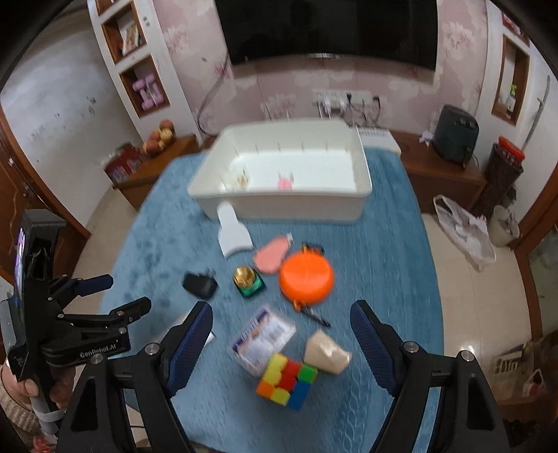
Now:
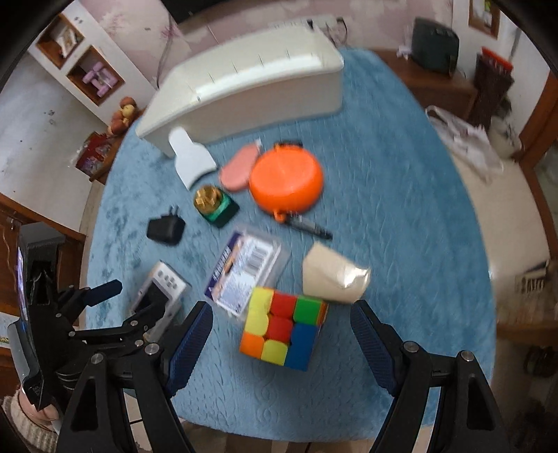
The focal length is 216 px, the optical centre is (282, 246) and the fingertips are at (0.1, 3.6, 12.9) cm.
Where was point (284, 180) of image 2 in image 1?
[306, 280]
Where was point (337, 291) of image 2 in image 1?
[327, 364]
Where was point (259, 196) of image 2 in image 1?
[285, 287]
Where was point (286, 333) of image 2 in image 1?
[290, 386]
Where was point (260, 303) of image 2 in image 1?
[277, 364]
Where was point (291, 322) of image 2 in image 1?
[295, 379]
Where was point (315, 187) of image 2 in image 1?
[326, 289]
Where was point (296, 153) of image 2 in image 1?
[318, 258]
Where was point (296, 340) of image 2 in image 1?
[296, 391]
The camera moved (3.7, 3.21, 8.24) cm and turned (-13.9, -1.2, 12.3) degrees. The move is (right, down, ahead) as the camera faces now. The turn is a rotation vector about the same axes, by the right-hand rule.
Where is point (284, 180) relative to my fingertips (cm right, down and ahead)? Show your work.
Same point in image 1: (306, 280)
Lens distortion: too large to triangulate
Depth by eye ≈ 19.3 cm
Right of the camera ≈ 0.2 cm
Down from the camera ≈ -6.1 cm
From the fingertips = (right, down, depth) - fingertips = (0.2, -6.1, 19.3) - (0.1, 3.6, 12.9) = (0.1, -9.7, 6.4) cm
Between the fingers? no
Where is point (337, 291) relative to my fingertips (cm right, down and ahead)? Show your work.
Same point in image 1: (327, 364)
Lens distortion: too large to triangulate
Depth by eye ≈ 16.9 cm
Right of the camera ≈ 4.5 cm
Down from the camera ≈ 3.7 cm
From the fingertips = (right, down, depth) - fingertips = (4.5, 3.7, 16.9) - (0.1, 3.6, 12.9) = (4.4, 0.1, 4.0) cm
Between the fingers? no
